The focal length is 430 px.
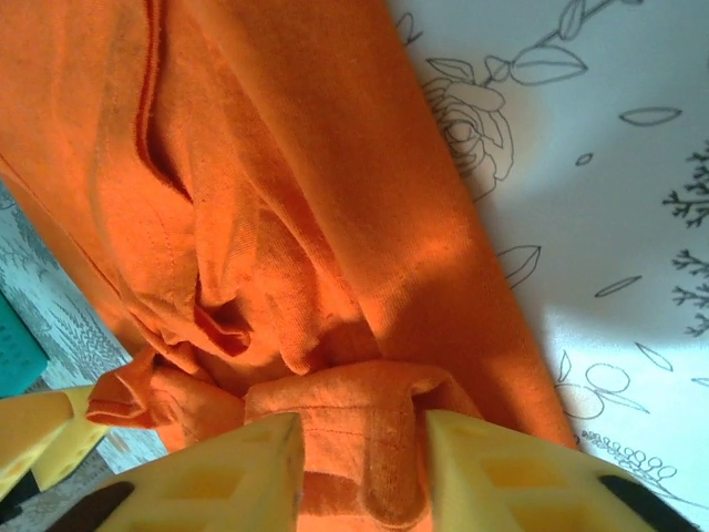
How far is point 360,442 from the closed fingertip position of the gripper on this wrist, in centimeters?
1.7

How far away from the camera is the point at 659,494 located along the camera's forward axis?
3.96 inches

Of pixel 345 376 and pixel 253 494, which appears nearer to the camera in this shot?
pixel 253 494

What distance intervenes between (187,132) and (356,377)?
0.259ft

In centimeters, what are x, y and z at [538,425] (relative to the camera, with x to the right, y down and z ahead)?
(4.3, 3.8, 10.2)

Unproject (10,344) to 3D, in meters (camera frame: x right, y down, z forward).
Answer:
(-0.355, 0.080, 0.437)

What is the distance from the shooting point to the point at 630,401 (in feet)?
0.306

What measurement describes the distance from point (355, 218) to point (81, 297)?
0.270 m

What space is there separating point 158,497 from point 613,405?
93mm

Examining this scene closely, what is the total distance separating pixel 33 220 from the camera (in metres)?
0.223

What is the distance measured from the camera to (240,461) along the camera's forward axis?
0.071m

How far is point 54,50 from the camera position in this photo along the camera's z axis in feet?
0.446

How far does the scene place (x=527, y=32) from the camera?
0.071 meters

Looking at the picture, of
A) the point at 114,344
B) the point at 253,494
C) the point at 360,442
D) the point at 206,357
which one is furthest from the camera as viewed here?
the point at 114,344

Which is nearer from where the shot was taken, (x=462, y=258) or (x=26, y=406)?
(x=462, y=258)

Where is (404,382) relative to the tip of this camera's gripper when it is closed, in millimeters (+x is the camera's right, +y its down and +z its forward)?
(10, -9, 6)

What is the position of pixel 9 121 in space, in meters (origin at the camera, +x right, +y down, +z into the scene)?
(-0.143, -0.059, 0.176)

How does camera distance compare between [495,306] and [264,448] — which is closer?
[264,448]

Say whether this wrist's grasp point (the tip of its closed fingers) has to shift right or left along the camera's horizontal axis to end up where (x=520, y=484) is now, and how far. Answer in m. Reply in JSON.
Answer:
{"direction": "right", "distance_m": 0.026}

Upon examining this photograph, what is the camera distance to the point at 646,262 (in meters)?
0.078

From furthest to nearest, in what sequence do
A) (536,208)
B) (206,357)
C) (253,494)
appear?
(206,357)
(536,208)
(253,494)

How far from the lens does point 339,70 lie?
86mm

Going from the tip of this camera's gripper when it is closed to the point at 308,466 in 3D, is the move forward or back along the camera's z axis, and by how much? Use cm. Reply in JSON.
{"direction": "forward", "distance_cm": 3.8}

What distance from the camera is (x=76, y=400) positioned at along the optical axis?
23.7 cm

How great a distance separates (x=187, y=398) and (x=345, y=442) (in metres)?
0.111

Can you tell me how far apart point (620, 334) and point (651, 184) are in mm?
32

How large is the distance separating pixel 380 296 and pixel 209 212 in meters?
0.056
